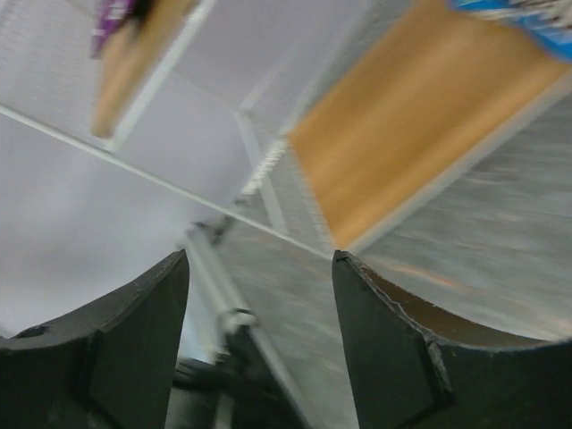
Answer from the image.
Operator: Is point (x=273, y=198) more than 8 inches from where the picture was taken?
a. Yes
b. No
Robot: a. Yes
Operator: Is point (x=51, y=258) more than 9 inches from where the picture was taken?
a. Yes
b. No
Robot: a. Yes
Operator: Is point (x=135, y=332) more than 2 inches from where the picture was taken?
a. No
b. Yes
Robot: b. Yes
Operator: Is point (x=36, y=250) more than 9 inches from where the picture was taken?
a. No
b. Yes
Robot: b. Yes
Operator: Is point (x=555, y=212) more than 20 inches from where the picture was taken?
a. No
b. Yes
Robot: a. No
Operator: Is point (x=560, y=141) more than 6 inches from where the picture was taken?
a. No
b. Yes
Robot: b. Yes
